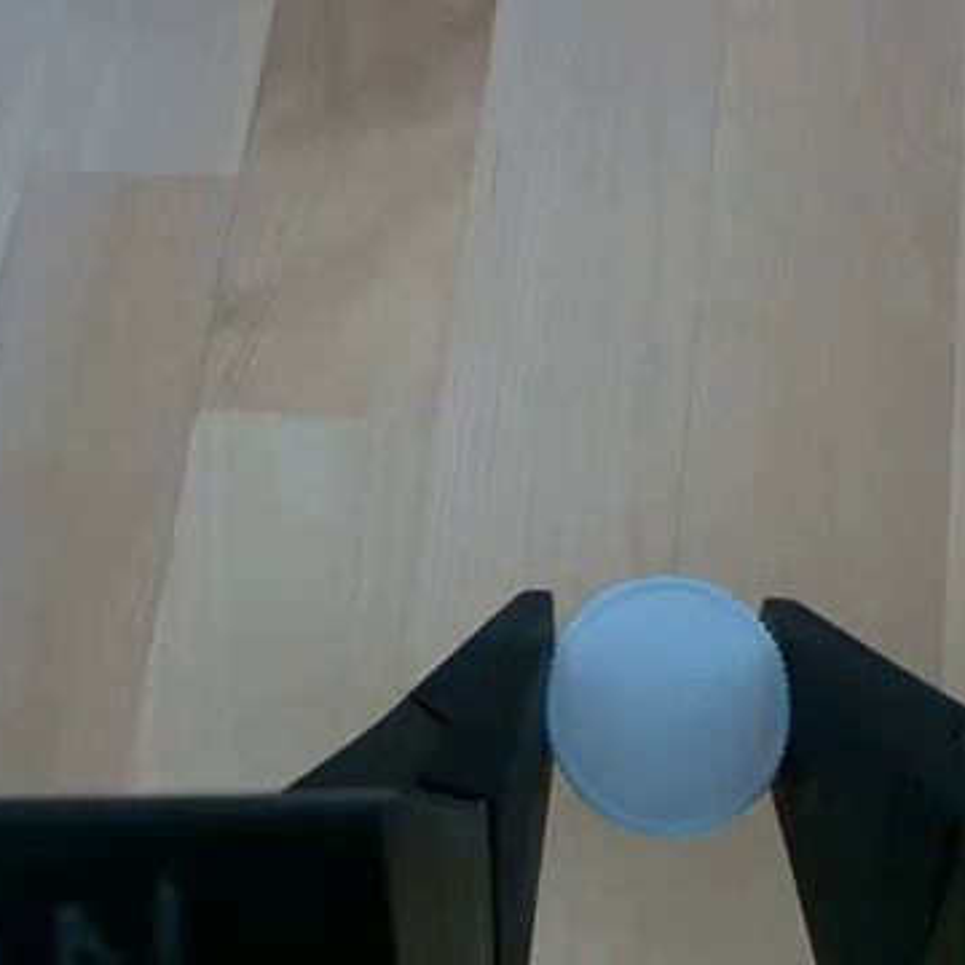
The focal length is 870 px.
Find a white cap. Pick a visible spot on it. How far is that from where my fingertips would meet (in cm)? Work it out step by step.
Where the fingertips would meet: pixel (669, 643), depth ≈ 11.0 cm
White cap: pixel (668, 692), depth ≈ 8.9 cm
Forward = object depth - fingertip depth = 8.9 - 11.0 = -2.1 cm
Right of the fingertips ≈ -0.2 cm
Down from the fingertips ≈ 0.2 cm
Distance = sqrt(forward^2 + right^2 + down^2) = sqrt((-2.1)^2 + (-0.2)^2 + 0.2^2) = 2.1 cm
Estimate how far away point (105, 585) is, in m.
0.160
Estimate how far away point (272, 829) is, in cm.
3.4
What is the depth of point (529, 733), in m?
0.070
